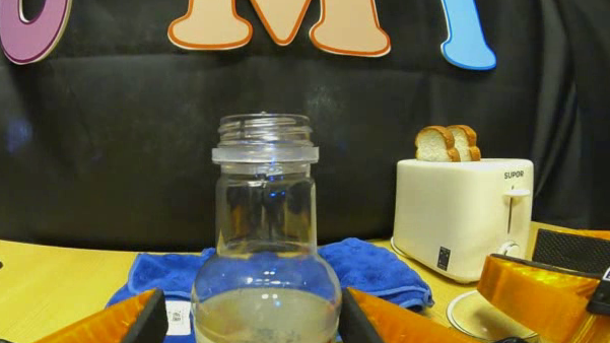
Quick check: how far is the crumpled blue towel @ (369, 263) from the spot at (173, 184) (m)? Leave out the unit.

0.288

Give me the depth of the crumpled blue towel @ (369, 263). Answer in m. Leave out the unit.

0.339

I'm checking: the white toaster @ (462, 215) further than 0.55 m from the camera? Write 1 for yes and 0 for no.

0

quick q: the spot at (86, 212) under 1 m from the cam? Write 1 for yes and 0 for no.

1

